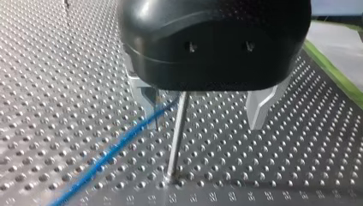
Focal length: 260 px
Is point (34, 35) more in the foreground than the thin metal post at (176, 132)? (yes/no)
no
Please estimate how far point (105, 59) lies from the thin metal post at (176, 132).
26.2 cm
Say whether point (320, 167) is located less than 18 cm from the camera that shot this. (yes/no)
no
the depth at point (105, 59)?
43.4 cm
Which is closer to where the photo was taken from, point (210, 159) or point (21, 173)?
point (21, 173)
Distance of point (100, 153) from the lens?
27.8 cm
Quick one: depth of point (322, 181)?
29.5 cm
